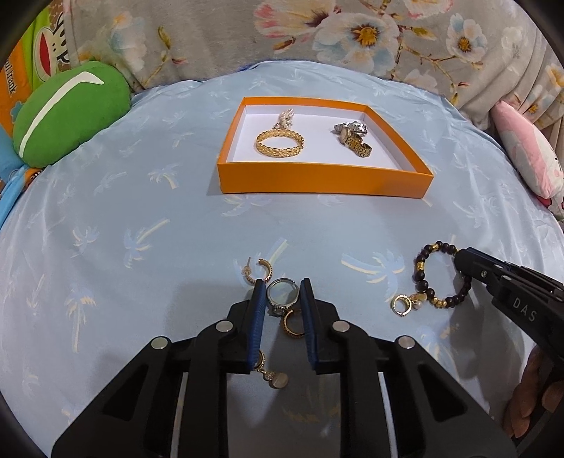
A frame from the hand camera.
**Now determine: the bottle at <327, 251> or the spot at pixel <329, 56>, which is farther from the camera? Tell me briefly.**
I don't see a bottle.

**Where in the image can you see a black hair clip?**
I don't see the black hair clip anywhere in the frame.

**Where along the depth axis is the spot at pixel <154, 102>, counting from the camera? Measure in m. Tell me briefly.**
About 0.332 meters.

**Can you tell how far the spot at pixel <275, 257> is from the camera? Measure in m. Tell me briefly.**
The spot at pixel <275, 257> sits about 0.148 meters away.

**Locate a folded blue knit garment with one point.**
There isn't a folded blue knit garment in this view.

